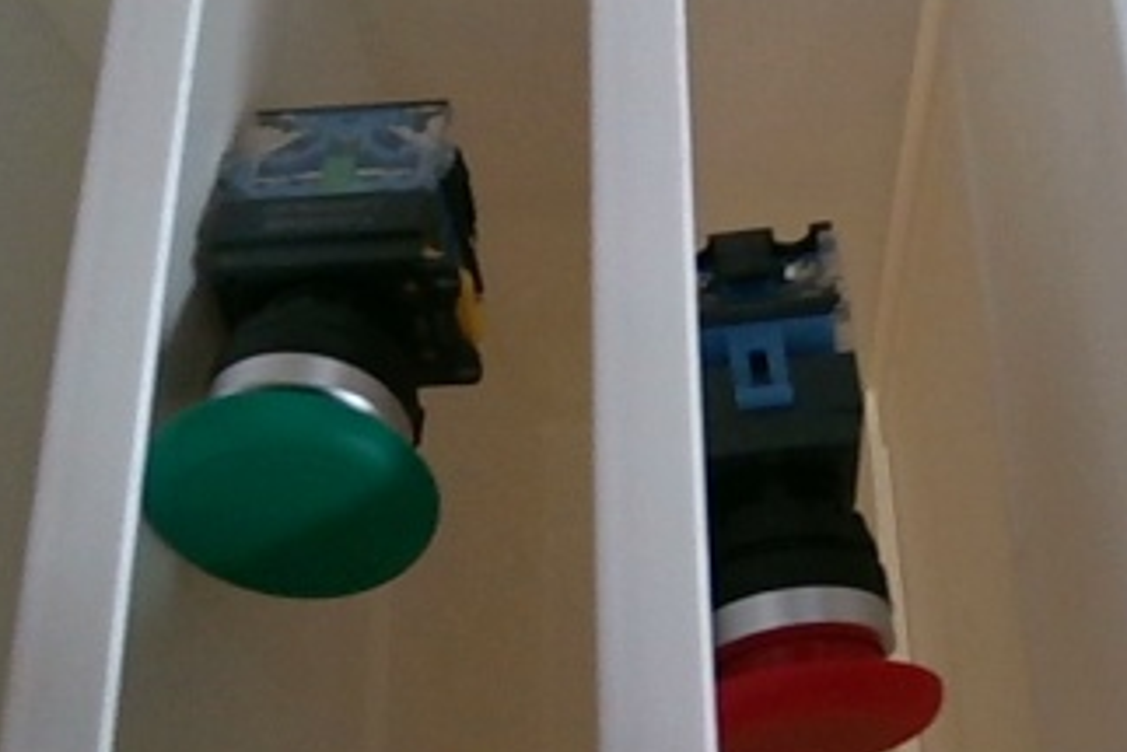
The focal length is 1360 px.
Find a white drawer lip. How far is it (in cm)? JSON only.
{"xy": [659, 445], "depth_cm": 15.8}
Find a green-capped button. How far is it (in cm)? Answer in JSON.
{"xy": [292, 466], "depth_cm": 17.4}
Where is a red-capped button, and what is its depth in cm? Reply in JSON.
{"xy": [820, 638], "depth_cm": 18.4}
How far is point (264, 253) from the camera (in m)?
0.19
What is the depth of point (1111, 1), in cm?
17.1
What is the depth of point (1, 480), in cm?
25.2
